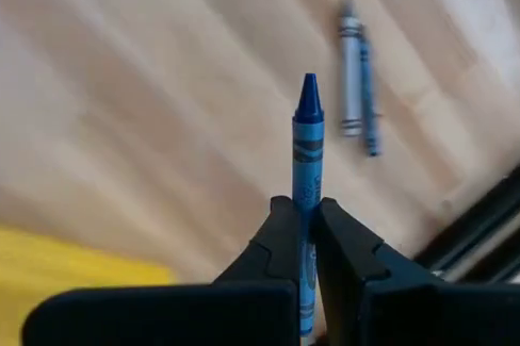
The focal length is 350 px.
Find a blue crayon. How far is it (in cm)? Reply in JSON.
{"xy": [372, 137], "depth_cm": 24.7}
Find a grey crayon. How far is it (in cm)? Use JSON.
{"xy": [351, 26], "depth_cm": 21.9}
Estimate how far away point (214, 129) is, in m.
0.228
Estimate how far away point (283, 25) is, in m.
0.217
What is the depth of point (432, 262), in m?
0.286
